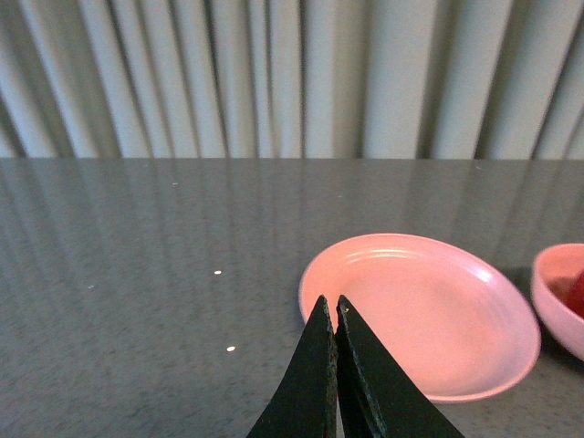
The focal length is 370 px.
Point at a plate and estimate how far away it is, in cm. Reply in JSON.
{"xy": [454, 323], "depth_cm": 32.4}
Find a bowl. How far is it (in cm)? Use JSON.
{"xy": [558, 264], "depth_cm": 33.7}
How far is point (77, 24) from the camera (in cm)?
57.4
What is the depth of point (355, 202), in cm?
55.2
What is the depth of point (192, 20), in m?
0.548
